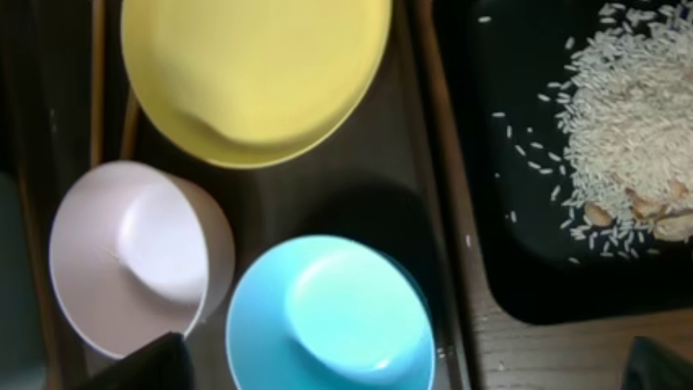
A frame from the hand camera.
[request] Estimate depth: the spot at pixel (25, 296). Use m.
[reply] 0.423
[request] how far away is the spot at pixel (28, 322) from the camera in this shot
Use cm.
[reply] 42.3
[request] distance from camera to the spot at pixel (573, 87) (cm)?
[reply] 27.3
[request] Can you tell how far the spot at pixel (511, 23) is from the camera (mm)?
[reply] 285
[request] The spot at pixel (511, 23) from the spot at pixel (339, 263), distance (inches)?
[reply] 6.7
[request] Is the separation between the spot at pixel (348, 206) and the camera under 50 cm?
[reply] Yes.
